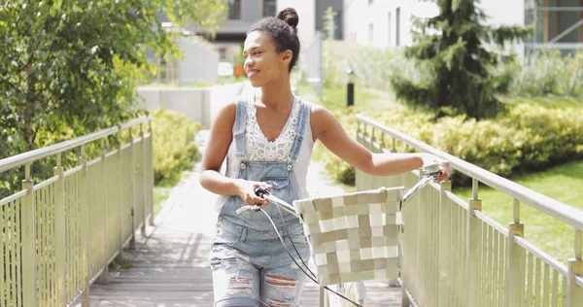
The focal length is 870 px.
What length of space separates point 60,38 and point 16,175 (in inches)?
45.6

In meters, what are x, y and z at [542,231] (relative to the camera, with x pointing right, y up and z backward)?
(2.49, -0.77, -8.58)

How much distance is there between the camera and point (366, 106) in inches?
811

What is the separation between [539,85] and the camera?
21.9 meters

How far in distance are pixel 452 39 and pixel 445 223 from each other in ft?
35.4

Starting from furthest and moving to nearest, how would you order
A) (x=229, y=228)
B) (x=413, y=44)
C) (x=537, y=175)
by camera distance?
(x=413, y=44) > (x=537, y=175) > (x=229, y=228)

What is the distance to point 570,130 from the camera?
13.0m

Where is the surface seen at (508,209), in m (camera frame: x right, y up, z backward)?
(2.49, -0.64, -9.93)

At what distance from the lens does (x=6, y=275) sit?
3.98 meters

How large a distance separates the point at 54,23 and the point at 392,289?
317 centimetres

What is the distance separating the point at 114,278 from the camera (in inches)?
267

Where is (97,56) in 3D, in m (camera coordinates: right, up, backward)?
(-1.51, 0.75, -6.74)

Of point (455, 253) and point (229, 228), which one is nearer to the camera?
point (229, 228)

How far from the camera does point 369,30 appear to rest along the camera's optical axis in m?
36.5

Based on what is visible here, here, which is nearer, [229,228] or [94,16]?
[229,228]

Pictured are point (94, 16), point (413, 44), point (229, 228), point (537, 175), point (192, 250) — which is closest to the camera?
point (229, 228)

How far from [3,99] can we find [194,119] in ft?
48.3

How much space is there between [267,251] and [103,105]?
372cm

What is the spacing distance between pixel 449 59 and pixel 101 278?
29.7 ft

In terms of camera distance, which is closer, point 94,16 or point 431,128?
point 94,16

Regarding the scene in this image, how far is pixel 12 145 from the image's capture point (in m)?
5.88

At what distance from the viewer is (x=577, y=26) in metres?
27.4

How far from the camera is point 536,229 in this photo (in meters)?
8.67
